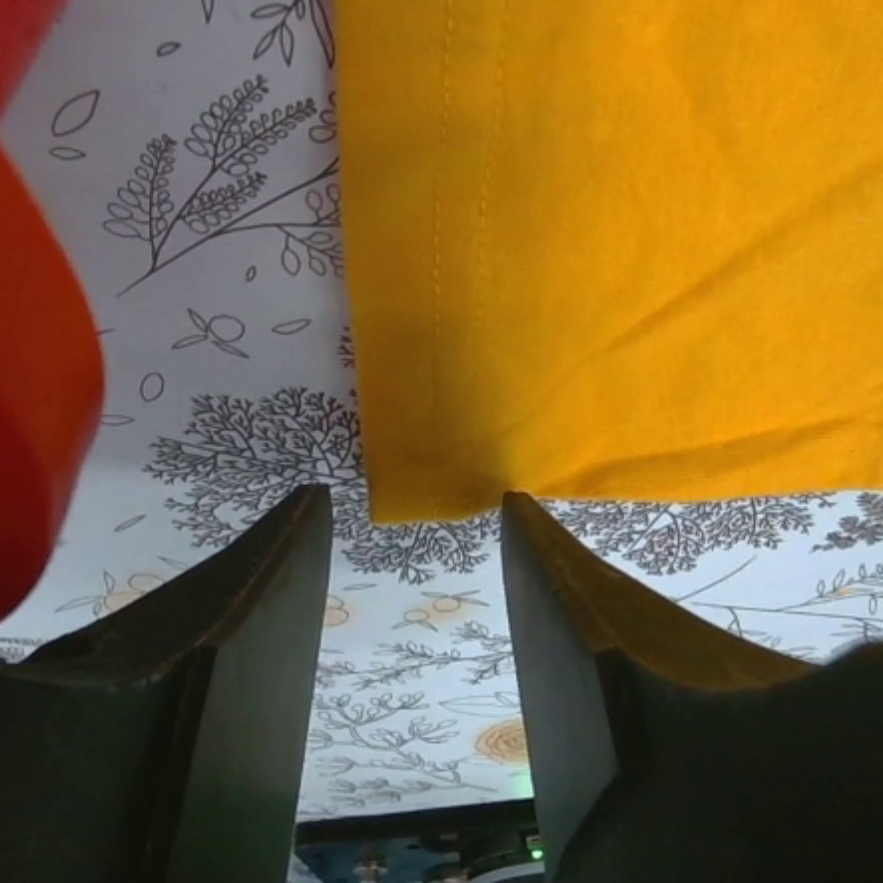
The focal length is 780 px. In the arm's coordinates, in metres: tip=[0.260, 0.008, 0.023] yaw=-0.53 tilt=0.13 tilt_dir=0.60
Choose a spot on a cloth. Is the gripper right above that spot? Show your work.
Cloth: pixel (708, 204)
Where the gripper would land: (412, 483)
Offset right in the image: about 0.044 m
Offset up in the image: about 0.060 m
Image right, in the arm's axes = (cos(yaw), sin(yaw)) = (cos(-0.53), sin(-0.53)) = (0.863, -0.506)
Image up, in the arm's axes = (-sin(yaw), cos(yaw)) = (0.506, 0.863)
Move = offset right * image right + offset up * image up = 0.044 * (0.863, -0.506) + 0.060 * (0.506, 0.863) = (0.068, 0.030) m
Target = tip + move = (0.260, 0.008) + (0.068, 0.030) = (0.328, 0.038) m
Length of the move = sqrt(0.068^2 + 0.030^2) = 0.074 m
Lined up (within 0.02 m)? 0.074 >= 0.02, so no
